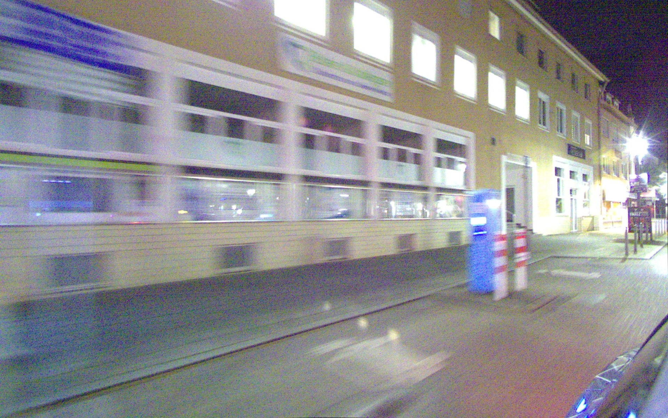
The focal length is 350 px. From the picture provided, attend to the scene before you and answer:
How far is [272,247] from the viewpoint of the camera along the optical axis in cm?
834

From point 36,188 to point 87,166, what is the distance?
0.82m

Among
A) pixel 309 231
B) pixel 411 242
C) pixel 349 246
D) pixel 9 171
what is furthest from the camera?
pixel 411 242

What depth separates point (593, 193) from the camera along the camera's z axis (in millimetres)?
24419

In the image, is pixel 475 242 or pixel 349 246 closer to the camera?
pixel 475 242

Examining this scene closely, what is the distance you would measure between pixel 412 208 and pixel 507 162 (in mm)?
7114

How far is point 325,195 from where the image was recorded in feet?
31.3

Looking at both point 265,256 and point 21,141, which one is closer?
point 21,141

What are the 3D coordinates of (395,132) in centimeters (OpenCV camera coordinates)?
(240, -256, 1267)

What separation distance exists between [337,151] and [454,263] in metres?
5.35

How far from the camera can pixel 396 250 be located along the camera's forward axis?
436 inches

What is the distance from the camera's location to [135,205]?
6.67 meters

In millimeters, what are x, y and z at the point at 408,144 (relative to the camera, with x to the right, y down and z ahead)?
(3049, -2262, 13344)

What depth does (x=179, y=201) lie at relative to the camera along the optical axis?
22.4ft

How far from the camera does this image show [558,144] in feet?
66.0

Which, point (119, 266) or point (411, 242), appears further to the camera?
point (411, 242)

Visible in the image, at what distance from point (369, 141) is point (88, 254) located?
24.7 ft

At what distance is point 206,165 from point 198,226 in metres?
1.30

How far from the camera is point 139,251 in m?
6.55

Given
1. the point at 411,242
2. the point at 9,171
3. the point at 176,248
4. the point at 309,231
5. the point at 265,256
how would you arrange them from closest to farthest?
the point at 9,171, the point at 176,248, the point at 265,256, the point at 309,231, the point at 411,242

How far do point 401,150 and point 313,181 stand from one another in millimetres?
5782

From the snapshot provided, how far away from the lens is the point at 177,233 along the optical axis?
6.98 meters

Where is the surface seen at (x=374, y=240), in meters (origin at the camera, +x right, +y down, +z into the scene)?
(1.35, 1.02, 10.46)
